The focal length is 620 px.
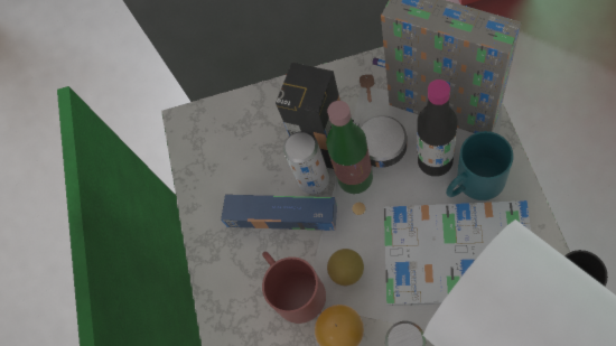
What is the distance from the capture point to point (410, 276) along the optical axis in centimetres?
94.6

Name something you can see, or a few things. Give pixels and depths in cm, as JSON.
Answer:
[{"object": "mug", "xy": [483, 161], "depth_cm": 100.8}, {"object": "ball", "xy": [345, 267], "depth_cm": 92.4}, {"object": "bottle", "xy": [348, 150], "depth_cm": 89.1}]

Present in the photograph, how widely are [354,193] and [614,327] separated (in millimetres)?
665

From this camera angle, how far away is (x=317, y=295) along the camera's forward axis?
899 millimetres

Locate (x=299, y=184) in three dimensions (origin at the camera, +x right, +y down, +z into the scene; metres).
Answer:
(-0.012, 0.018, 1.017)

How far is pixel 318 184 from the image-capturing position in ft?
3.302

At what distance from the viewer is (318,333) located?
89.4 centimetres

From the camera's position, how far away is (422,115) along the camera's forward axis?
886 mm

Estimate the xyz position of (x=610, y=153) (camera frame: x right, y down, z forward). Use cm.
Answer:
(94.3, -5.8, 184.0)

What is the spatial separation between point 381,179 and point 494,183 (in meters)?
0.195

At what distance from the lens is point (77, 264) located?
0.925m

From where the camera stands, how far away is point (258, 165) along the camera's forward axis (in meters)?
1.081

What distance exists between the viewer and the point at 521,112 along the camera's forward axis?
1.947 meters
